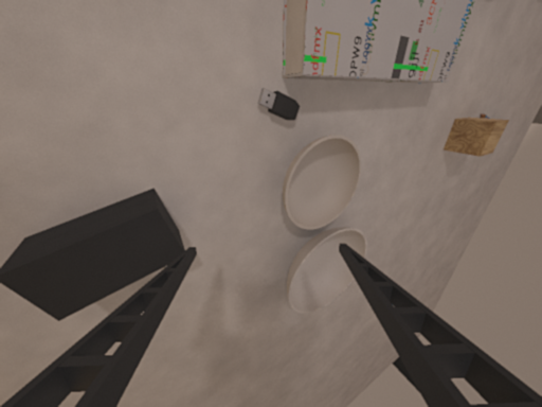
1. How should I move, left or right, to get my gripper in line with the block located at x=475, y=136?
right
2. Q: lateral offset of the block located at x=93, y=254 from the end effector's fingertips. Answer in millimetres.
left 104 mm
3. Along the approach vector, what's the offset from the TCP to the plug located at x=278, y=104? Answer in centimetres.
8.1 cm
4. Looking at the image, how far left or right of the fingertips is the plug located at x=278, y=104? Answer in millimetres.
right 10 mm
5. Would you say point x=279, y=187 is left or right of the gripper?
right
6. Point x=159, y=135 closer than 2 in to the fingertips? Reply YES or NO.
NO
